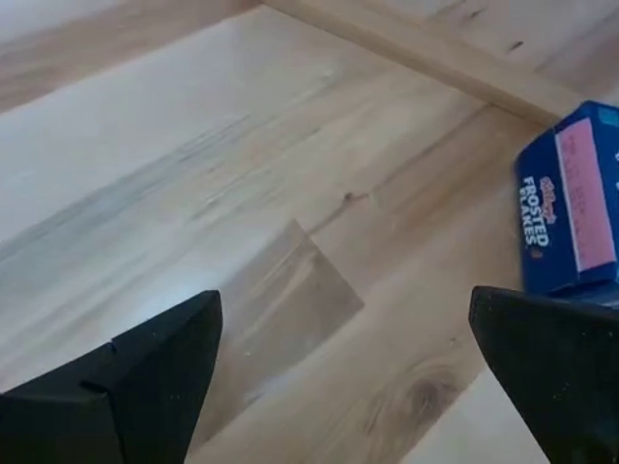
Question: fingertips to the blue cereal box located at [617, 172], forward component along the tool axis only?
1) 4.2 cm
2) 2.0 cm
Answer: 1

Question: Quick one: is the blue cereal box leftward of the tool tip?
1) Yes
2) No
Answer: 2

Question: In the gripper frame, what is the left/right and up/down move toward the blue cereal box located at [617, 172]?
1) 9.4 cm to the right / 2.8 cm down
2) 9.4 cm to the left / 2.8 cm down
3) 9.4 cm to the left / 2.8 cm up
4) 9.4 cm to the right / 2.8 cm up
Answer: 4

